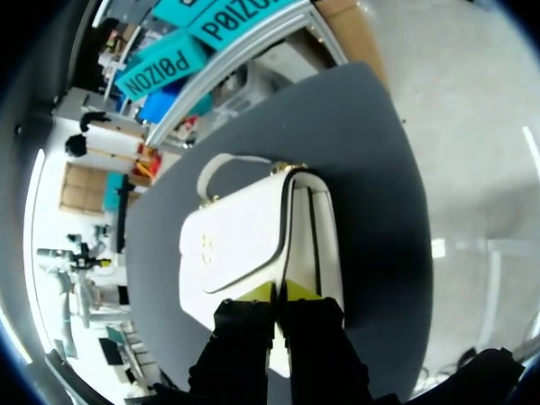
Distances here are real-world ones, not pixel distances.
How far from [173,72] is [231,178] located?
0.570 metres

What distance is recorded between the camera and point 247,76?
96.2 cm

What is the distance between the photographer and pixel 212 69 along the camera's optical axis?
1.766ft

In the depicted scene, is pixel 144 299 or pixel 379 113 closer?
pixel 379 113

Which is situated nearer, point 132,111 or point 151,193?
point 151,193

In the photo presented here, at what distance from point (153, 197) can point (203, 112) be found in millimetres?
1794

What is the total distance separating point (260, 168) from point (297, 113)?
83 millimetres

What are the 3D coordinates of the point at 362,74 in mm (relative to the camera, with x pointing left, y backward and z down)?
(-105, -166, -150)

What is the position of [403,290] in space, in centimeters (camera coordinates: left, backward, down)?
(-10.6, -11.3, 7.0)

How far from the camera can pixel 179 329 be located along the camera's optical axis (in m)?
0.320

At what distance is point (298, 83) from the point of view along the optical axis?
225mm

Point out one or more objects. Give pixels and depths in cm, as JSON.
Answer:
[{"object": "bag", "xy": [242, 245], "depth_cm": 14.9}]

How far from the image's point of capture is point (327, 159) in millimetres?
180

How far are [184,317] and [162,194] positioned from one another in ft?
1.052

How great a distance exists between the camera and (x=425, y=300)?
99 millimetres

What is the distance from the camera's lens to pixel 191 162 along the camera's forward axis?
1.225ft

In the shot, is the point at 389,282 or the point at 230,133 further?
the point at 230,133

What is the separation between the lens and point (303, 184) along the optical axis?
144 mm
